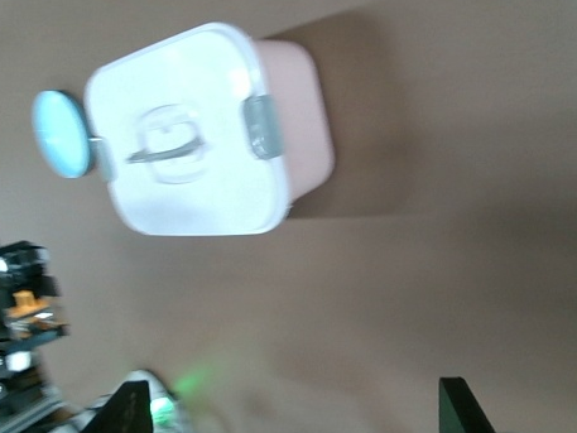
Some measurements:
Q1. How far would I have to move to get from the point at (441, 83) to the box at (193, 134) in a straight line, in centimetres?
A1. 29.1

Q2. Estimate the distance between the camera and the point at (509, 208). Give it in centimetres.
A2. 52.6

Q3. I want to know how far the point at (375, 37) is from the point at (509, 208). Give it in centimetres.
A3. 25.2

